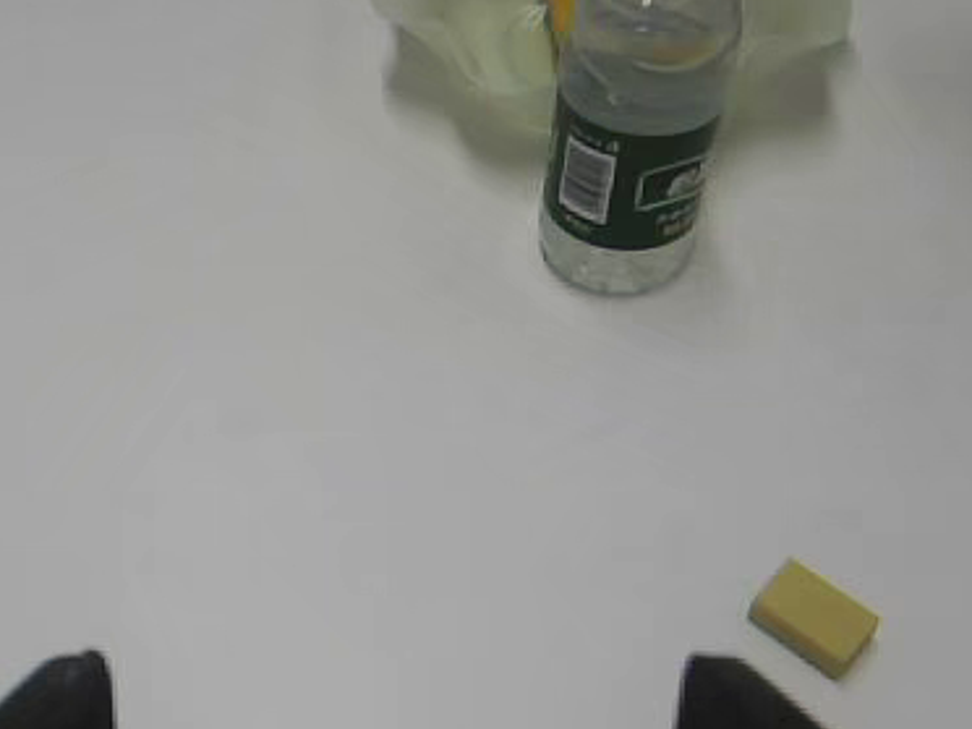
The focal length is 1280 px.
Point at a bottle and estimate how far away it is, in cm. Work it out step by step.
Pixel: (649, 56)
Opposite edges: (572, 35), (729, 71)
Size in pixels = sqrt((729 - 572)^2 + (71 - 35)^2) = 161 px
Actual size: about 5.3 cm
Depth = focal length * actual size / size in pixels = 1280 * 5.3 / 161 = 42.1 cm
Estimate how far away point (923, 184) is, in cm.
53.0
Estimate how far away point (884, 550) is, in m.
0.409
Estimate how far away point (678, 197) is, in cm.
45.4
